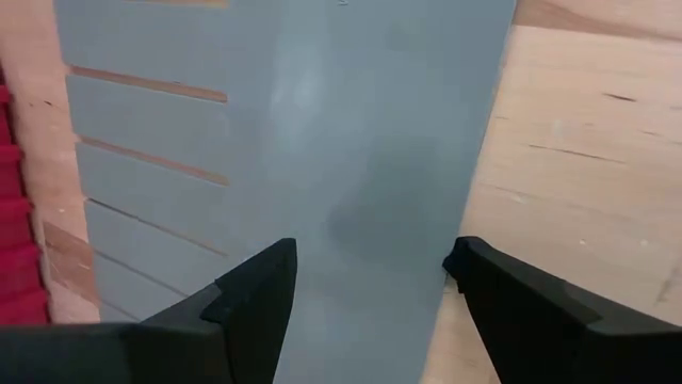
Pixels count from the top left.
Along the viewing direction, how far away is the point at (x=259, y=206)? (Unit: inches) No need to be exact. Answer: 5 in
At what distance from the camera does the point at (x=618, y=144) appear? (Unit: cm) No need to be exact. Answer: 8 cm
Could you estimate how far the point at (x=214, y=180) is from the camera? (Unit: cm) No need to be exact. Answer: 15 cm
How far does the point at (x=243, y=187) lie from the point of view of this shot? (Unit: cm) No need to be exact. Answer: 14 cm
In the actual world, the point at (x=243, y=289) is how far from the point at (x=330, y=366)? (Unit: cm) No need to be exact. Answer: 9 cm
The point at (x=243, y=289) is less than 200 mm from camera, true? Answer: Yes
